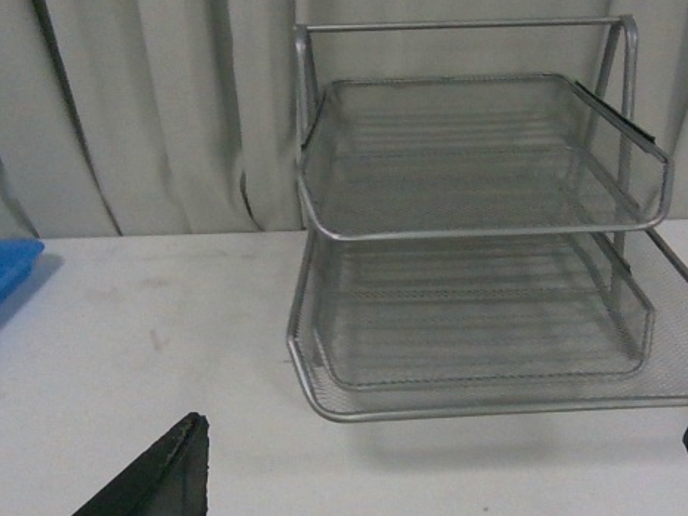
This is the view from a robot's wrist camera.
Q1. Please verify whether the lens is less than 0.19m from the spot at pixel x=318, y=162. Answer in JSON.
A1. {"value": false}

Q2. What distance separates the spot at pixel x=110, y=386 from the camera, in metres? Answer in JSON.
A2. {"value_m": 0.527}

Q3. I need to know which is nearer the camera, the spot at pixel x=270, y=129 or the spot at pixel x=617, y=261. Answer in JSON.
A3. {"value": "spot at pixel x=617, y=261"}

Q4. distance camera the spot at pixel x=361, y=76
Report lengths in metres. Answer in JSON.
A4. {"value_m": 0.663}

